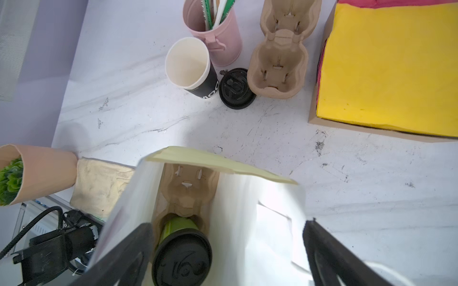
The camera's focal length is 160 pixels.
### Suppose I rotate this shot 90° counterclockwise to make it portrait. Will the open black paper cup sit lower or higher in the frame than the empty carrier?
Lower.

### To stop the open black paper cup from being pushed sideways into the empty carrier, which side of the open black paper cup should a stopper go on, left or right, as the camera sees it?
Right.

